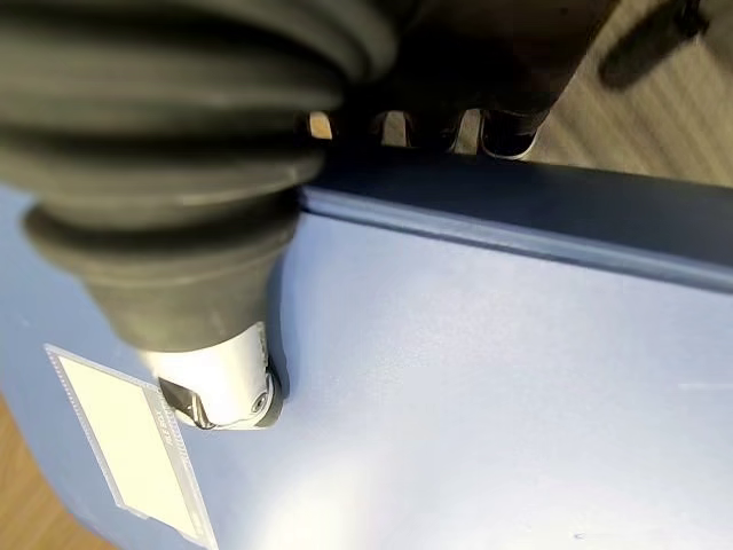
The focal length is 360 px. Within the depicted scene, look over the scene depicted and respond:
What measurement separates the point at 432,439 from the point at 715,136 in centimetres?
79.0

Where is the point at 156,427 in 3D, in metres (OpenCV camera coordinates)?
(-0.075, 0.053, 0.142)

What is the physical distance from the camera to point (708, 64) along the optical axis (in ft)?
1.640

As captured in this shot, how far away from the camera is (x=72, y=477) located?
198 millimetres

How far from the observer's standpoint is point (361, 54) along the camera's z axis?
63 mm

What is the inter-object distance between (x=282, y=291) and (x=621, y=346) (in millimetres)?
68

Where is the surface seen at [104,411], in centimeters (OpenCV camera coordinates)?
(-10.1, 5.0, 15.1)

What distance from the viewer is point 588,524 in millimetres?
86

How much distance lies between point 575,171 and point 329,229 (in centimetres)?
5.8

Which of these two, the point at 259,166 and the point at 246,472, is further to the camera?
the point at 246,472

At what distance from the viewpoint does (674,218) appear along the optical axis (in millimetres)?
63

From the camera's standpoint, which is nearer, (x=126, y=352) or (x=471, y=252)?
(x=471, y=252)

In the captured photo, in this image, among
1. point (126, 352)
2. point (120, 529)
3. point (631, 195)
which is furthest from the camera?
point (120, 529)

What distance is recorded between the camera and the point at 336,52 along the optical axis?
0.199 ft

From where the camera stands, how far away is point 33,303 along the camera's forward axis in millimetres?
124

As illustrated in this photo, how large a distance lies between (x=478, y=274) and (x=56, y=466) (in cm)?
25.0

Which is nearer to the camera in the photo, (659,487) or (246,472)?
(659,487)

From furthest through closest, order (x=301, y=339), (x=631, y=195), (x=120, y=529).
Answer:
1. (x=120, y=529)
2. (x=301, y=339)
3. (x=631, y=195)

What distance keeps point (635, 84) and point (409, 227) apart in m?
0.711

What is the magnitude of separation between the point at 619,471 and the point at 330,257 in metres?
0.073

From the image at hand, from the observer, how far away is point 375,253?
72 mm

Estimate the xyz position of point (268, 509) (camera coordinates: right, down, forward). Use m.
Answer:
(-0.031, 0.084, 0.141)

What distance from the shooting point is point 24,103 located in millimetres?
48
